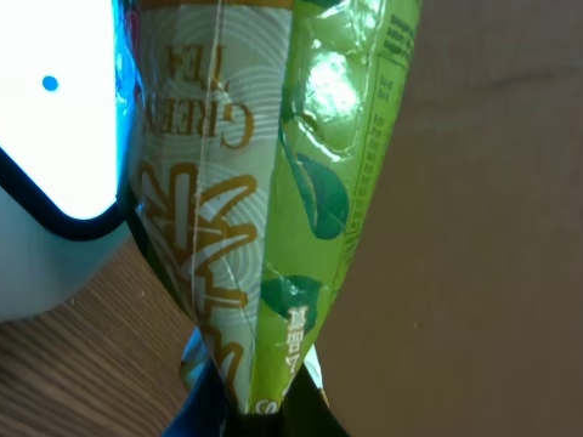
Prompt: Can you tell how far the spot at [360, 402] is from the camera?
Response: About 47.2 centimetres.

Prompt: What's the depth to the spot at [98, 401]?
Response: About 18.3 centimetres.

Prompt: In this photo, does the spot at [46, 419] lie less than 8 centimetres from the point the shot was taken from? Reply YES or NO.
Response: NO.

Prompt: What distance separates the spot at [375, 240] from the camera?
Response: About 28.7 centimetres.

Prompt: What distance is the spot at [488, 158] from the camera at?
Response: About 22.2 centimetres.

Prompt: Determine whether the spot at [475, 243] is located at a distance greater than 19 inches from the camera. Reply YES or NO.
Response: NO.

